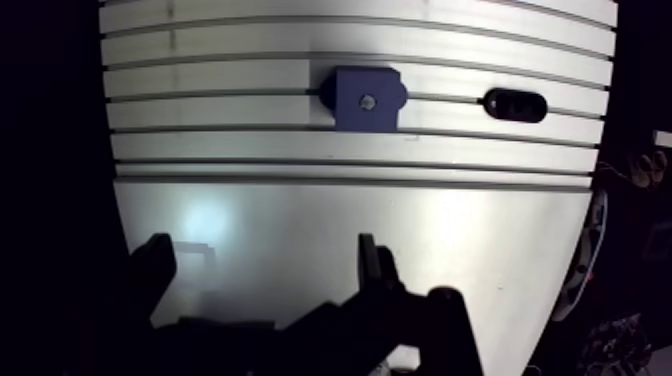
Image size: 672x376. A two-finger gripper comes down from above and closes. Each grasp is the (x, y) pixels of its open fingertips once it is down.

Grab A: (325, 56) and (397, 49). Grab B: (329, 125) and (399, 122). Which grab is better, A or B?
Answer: B

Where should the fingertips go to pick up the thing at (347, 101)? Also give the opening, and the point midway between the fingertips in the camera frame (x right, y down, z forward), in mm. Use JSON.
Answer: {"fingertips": [[328, 117], [399, 122]], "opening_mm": 89, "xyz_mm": [41, -99, 475]}

